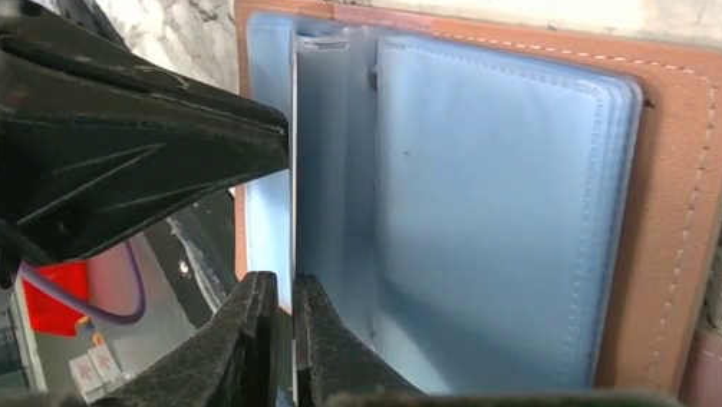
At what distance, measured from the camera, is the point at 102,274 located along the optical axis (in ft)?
1.83

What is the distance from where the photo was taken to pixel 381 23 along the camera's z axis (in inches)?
5.60

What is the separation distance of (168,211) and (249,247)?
3.5cm

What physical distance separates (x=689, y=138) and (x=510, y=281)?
0.140 ft

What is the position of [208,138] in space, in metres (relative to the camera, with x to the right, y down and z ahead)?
(-0.041, -0.018, 0.166)

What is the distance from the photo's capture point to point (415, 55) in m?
0.13

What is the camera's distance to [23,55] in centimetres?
14.8

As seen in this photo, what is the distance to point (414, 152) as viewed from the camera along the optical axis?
136mm

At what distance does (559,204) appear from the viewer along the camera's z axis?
105mm

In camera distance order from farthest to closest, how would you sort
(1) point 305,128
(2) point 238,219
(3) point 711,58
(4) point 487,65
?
(2) point 238,219 → (1) point 305,128 → (4) point 487,65 → (3) point 711,58

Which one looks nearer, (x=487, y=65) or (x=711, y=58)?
(x=711, y=58)

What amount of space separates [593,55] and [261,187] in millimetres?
116

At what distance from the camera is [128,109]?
155 millimetres

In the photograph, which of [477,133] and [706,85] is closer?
[706,85]

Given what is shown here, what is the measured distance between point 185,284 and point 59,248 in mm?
173

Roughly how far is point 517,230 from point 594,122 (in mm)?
26

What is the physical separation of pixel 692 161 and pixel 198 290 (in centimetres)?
27.7

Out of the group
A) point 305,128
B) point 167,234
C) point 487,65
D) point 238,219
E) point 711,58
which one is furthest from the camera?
point 167,234

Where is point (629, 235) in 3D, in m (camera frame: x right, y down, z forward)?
(0.041, 0.005, 0.100)

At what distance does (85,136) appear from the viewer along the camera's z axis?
156 millimetres

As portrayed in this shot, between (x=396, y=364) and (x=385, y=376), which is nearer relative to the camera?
(x=385, y=376)

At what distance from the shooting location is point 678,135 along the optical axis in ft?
0.29

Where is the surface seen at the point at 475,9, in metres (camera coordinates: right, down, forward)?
(0.022, -0.037, 0.120)
